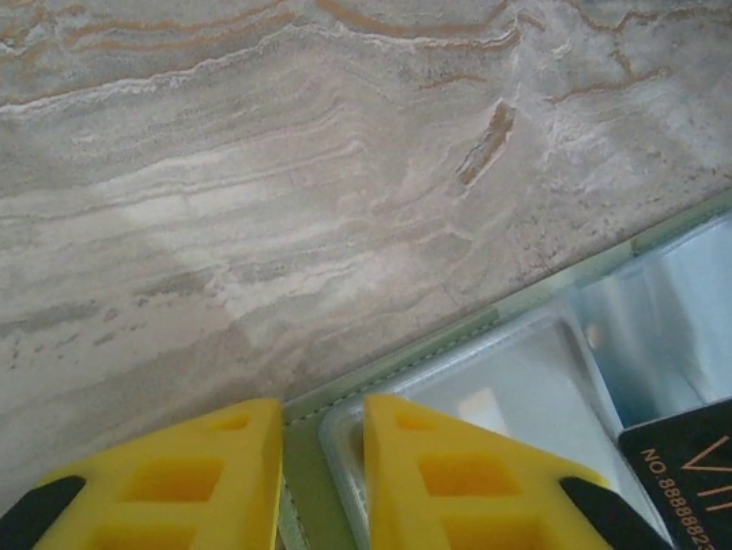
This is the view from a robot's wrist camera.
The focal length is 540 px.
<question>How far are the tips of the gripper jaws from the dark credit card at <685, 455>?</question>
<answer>approx. 8 centimeters</answer>
